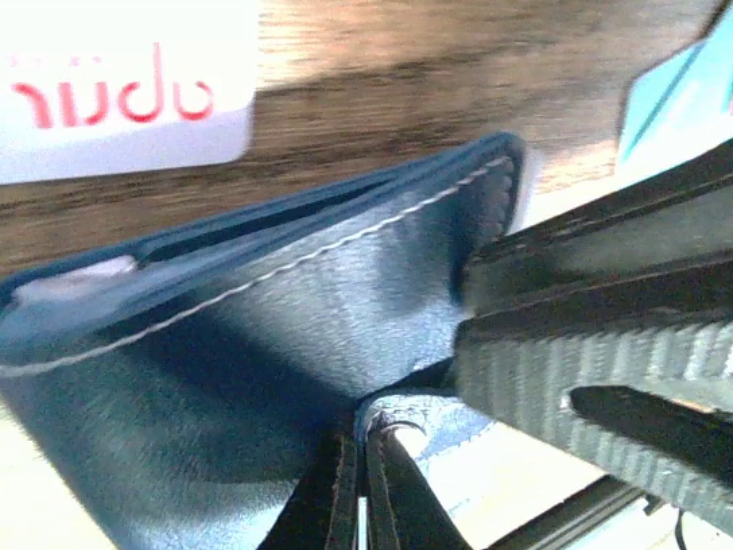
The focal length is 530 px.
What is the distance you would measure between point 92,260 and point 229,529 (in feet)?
0.20

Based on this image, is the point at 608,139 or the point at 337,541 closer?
the point at 337,541

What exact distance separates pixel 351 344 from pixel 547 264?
0.03 m

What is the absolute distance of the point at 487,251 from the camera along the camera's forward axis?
8.9 centimetres

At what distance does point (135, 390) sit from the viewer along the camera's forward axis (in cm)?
6.9

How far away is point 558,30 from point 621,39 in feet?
0.05

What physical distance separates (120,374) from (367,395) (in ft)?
0.15

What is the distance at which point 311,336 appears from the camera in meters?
0.08

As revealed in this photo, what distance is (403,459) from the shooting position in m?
0.08

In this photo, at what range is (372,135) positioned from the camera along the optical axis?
2.64 inches

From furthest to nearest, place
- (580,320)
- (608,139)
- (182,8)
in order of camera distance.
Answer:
(608,139) → (580,320) → (182,8)

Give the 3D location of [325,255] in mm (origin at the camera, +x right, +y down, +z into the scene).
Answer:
(-6, -3, 74)

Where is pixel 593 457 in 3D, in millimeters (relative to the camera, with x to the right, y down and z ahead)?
(30, 24, 71)

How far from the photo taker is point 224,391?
0.08 meters

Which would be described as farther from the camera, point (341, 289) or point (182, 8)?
point (341, 289)

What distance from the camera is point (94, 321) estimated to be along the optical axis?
0.06 metres

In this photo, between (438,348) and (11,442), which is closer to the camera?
(11,442)

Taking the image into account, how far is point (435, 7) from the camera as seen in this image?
60 millimetres

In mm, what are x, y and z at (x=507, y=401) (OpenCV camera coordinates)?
(19, 17, 71)

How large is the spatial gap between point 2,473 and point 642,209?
0.309ft

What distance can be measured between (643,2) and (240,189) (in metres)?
0.06

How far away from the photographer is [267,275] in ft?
0.23

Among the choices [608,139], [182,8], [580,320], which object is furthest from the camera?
[608,139]
